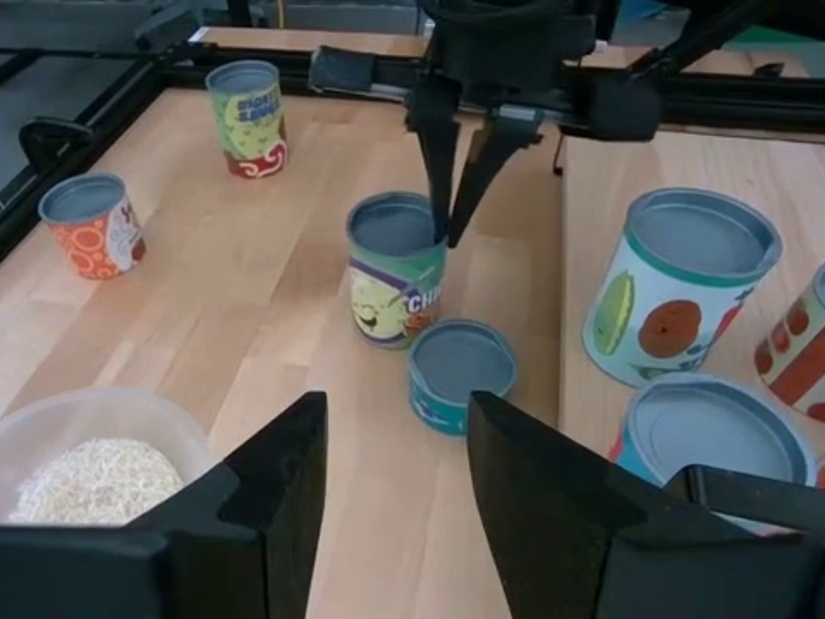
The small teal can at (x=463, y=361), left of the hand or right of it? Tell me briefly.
Hmm, right.
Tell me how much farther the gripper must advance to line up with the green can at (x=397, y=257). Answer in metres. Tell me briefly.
Close to 0.23 m.
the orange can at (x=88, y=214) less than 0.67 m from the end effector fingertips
yes
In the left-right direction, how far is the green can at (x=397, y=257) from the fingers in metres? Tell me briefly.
Approximately 0.02 m right.
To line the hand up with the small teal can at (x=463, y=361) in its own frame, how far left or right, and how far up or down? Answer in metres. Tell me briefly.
You'd move 0.06 m right and 0.09 m down.
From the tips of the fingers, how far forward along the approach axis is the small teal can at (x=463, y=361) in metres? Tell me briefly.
About 0.21 m along the axis.
